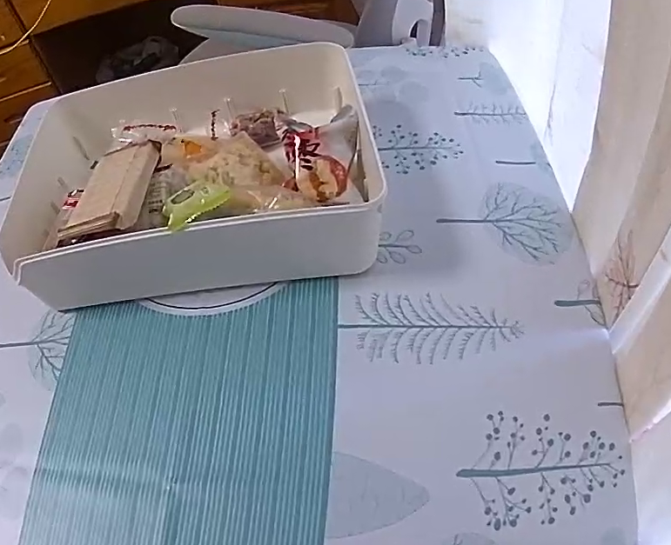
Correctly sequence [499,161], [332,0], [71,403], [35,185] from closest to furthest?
[71,403] → [35,185] → [499,161] → [332,0]

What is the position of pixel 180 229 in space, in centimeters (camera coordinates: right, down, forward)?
(-10.9, -3.3, 37.3)

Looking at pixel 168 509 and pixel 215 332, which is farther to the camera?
pixel 215 332

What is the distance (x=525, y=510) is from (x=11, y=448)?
404mm

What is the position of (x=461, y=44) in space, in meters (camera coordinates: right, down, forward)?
(0.192, -0.330, 0.702)

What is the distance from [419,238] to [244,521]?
0.281m

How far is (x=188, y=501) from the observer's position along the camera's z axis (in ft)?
1.097

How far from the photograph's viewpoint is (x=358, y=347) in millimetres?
408

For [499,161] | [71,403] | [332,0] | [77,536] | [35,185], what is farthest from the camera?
[332,0]

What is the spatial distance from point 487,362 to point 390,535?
151 mm

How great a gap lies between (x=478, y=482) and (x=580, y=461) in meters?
0.084

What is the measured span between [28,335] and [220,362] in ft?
0.639

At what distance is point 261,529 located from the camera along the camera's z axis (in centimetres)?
32.3

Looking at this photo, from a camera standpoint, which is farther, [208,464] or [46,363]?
[46,363]

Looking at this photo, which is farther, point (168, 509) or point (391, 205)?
point (391, 205)

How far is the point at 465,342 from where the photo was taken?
1.341ft

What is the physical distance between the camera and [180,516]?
0.328 m

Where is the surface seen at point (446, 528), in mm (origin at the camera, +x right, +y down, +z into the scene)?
(81, 164, 321)

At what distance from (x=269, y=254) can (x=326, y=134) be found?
0.419ft

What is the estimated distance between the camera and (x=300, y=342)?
0.413 meters

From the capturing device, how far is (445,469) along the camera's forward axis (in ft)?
1.138

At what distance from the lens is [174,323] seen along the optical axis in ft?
1.404

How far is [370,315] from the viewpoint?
42.6 centimetres
